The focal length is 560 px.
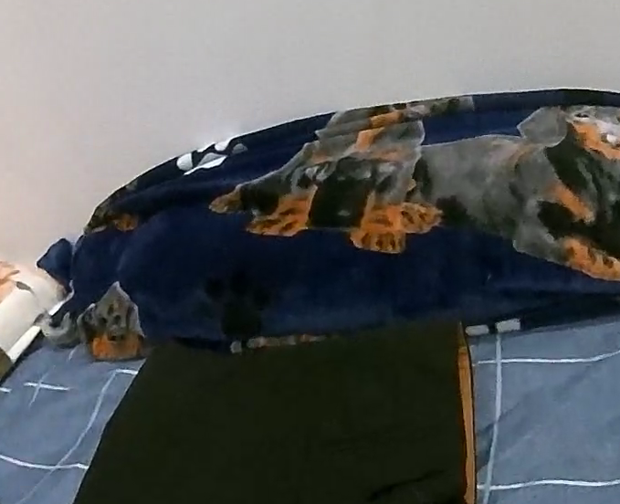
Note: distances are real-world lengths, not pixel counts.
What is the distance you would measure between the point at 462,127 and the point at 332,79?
0.153m

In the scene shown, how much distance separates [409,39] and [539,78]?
0.140 metres

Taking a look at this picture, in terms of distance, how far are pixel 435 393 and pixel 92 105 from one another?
55.3 centimetres

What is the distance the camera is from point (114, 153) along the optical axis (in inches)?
27.64

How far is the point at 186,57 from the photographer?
0.626 m

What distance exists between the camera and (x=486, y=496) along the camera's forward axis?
12.78 inches

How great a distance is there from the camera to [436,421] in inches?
13.35

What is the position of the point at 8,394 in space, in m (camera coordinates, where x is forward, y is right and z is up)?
(0.582, -0.352, -0.160)

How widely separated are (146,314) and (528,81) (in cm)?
46.8

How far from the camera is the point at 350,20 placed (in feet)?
1.871

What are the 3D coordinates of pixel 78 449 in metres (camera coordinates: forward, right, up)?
(0.463, -0.211, -0.178)

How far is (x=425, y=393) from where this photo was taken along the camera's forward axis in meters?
0.364

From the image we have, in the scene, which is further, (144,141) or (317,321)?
(144,141)

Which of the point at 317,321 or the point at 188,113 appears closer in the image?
the point at 317,321

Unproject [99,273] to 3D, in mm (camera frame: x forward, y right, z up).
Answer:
(659, -254, -22)

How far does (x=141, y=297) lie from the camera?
1.846 ft

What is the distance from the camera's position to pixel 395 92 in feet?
1.945

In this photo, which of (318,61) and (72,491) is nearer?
(72,491)

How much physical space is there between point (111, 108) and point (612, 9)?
1.947 ft

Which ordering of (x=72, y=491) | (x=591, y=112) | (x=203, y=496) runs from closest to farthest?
(x=203, y=496) → (x=72, y=491) → (x=591, y=112)

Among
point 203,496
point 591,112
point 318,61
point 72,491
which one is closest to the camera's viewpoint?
point 203,496

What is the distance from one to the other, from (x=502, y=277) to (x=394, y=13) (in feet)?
0.971

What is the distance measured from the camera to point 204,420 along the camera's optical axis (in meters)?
0.425
